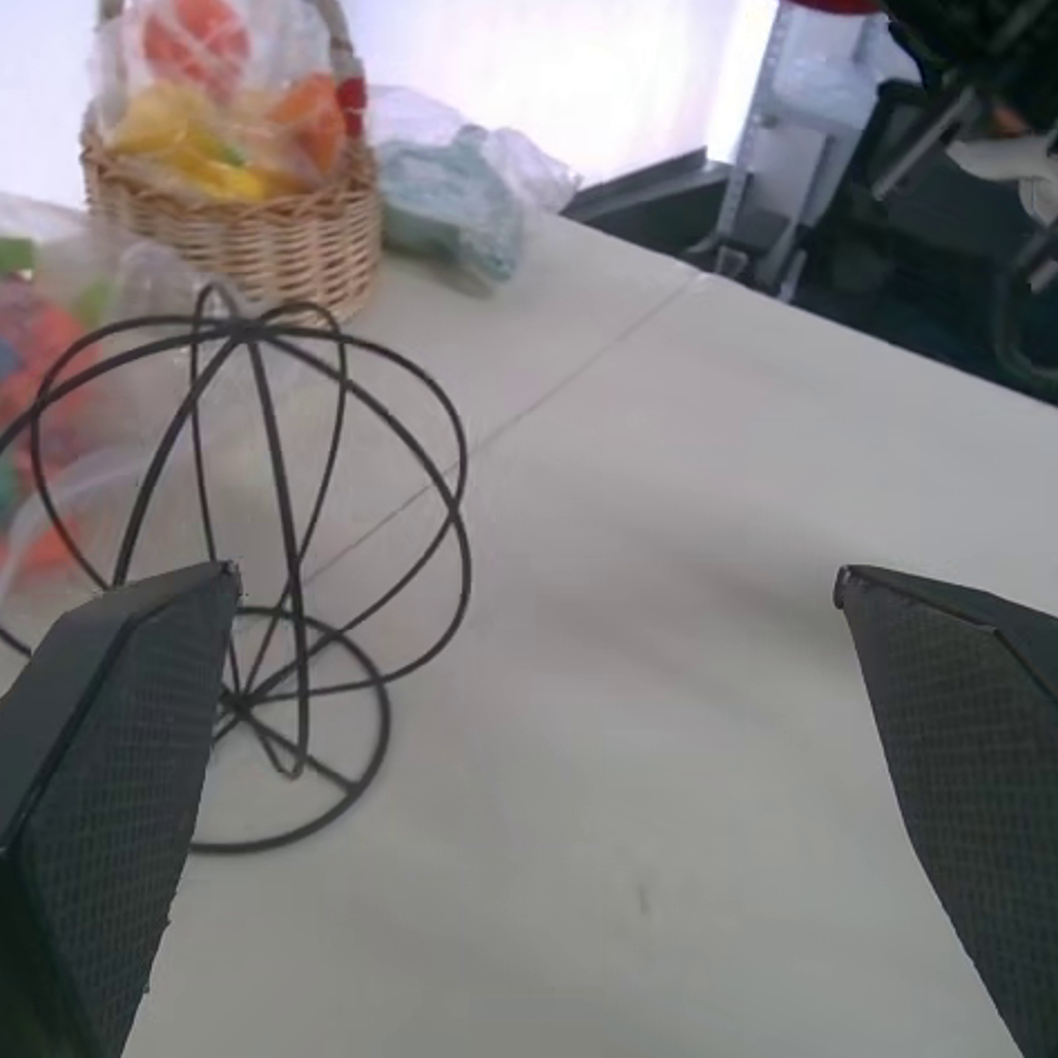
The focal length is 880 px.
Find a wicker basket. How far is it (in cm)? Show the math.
Pixel: (297, 244)
Edge pixels: (90, 208), (379, 232)
Span in the image = √((379 − 90)² + (232 − 208)²) = 290 px
True span ≈ 19.3 cm
Distance from the camera = focal length × true span / span in the image = 880 × 19.3 / 290 = 58.6 cm
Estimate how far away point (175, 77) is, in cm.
56.7
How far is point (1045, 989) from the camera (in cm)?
6.6
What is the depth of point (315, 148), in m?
0.58
